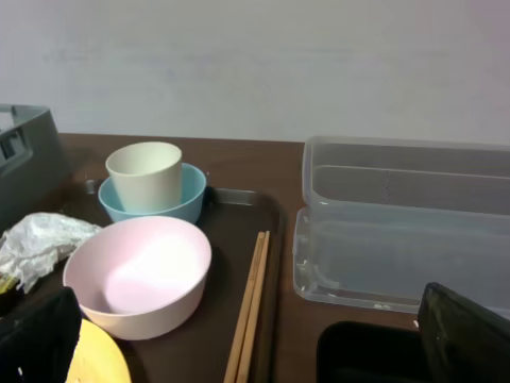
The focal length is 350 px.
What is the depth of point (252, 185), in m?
0.481
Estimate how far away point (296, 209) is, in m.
0.427
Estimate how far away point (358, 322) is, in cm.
23.3
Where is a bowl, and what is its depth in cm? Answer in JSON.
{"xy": [135, 270], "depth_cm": 33.1}
